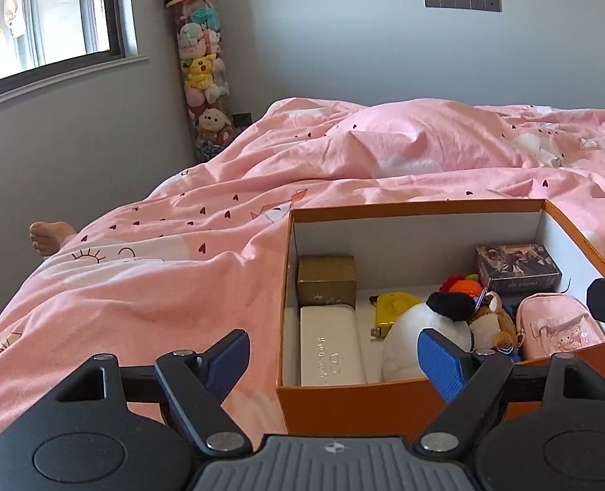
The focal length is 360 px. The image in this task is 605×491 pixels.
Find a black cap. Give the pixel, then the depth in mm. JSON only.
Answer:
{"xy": [451, 305], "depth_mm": 256}

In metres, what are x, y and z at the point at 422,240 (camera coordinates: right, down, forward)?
(0.131, -0.005, 0.382)

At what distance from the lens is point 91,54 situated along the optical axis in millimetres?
1363

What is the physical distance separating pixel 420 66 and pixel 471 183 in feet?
4.923

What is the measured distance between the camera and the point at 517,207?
13.93 inches

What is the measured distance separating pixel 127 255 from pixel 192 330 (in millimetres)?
177

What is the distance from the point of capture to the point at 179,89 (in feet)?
6.295

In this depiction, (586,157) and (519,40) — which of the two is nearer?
(586,157)

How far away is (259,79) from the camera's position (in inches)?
79.04

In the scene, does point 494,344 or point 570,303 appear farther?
point 570,303

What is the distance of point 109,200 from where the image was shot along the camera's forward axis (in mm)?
1479

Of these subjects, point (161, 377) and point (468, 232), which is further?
point (468, 232)

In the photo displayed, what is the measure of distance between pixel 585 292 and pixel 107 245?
57.3 centimetres

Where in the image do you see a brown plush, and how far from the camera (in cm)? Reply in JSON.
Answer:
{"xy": [496, 320], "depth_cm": 27.1}

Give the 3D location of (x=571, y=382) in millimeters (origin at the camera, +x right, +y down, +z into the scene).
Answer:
(73, 38, 74)

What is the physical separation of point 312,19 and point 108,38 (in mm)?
1118

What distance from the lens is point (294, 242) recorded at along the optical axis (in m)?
0.373

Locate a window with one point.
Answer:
(39,6)

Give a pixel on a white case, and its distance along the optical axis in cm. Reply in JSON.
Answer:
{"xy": [331, 352], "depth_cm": 31.9}

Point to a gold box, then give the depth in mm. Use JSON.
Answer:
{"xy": [327, 278], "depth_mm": 359}

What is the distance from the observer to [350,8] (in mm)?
1681

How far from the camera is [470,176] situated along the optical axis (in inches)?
23.42

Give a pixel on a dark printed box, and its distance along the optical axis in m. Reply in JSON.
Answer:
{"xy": [517, 266], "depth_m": 0.341}
